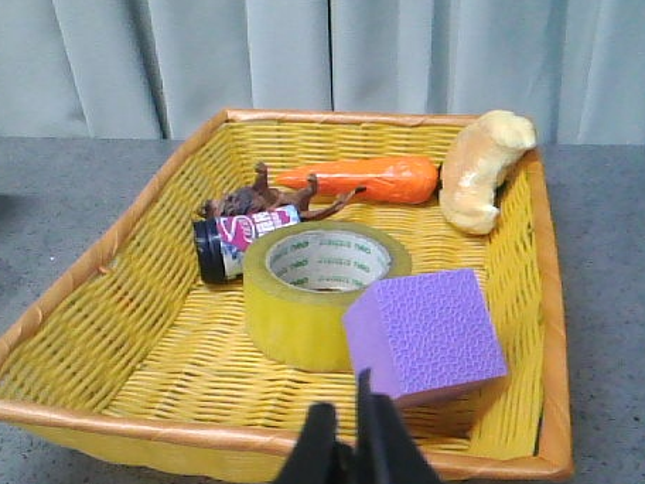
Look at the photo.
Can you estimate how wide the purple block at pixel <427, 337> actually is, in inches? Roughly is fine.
around 3 in
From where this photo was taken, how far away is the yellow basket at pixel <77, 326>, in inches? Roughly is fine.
around 16 in
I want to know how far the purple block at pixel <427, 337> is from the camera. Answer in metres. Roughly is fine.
around 0.35 m
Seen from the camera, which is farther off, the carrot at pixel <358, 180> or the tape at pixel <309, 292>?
the carrot
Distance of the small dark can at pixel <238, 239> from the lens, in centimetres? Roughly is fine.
around 50 cm
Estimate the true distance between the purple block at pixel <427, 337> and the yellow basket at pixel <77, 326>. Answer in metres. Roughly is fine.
around 0.21 m
